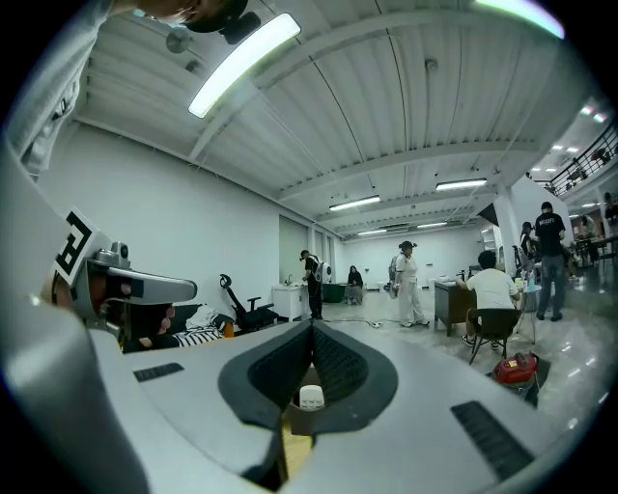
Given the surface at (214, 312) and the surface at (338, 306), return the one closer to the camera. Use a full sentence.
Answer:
Weighing the surface at (214, 312) against the surface at (338, 306) for camera distance, the nearer is the surface at (214, 312).
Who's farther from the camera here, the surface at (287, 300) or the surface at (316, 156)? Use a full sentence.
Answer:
Of the surface at (287, 300) and the surface at (316, 156), the one with the larger depth is the surface at (287, 300).
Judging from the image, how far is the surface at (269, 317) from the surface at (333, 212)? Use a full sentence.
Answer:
The actual distance between the surface at (269, 317) and the surface at (333, 212) is close to 359 cm.
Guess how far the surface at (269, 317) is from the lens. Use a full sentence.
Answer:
Along the camera's viewing axis, the surface at (269, 317) is 203 cm out.
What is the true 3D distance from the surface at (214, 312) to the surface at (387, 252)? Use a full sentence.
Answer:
The vector from the surface at (214, 312) to the surface at (387, 252) has a length of 560 cm.
